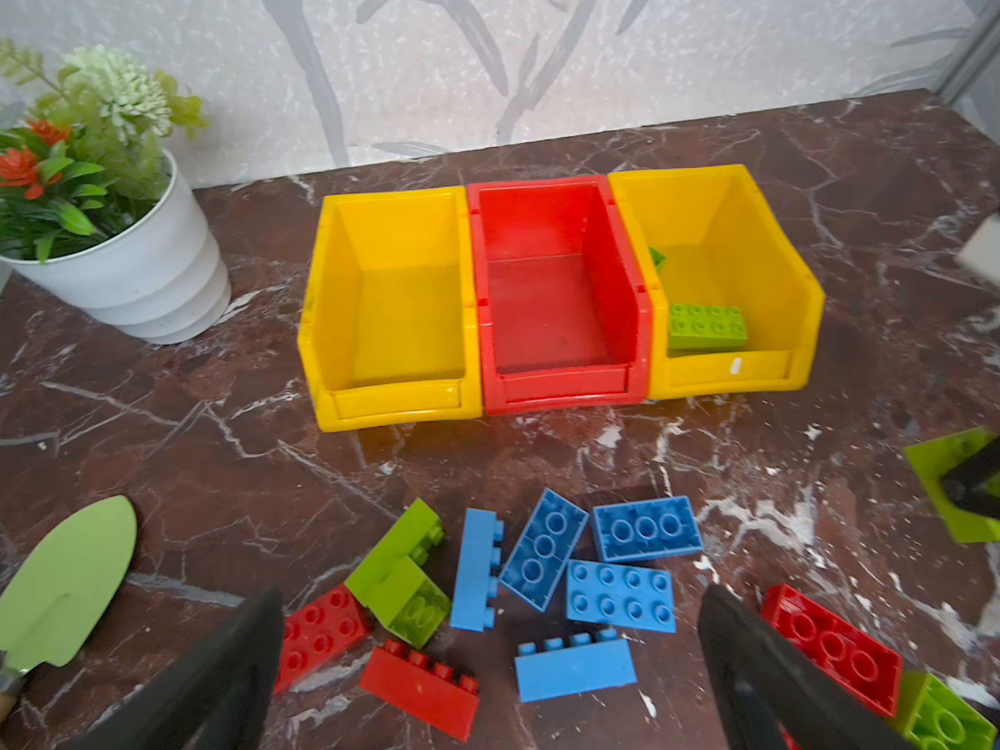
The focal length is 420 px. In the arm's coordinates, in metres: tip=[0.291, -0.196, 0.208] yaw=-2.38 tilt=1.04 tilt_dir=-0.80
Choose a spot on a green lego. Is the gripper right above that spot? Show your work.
Green lego: pixel (404, 579)
Where the gripper would land: (488, 649)
Offset right in the image: about -0.047 m
Offset up in the image: about 0.031 m
Image right, in the arm's axes = (cos(yaw), sin(yaw)) = (cos(-2.38), sin(-2.38)) = (-0.724, -0.690)
Image up, in the arm's axes = (-sin(yaw), cos(yaw)) = (0.690, -0.724)
Move = offset right * image right + offset up * image up = -0.047 * (-0.724, -0.690) + 0.031 * (0.690, -0.724) = (0.055, 0.010) m
Target = tip + move = (0.291, -0.196) + (0.055, 0.010) = (0.346, -0.186) m
Distance to move = sqrt(0.055^2 + 0.010^2) = 0.056 m
Lined up (within 0.02 m)? 0.056 >= 0.02, so no
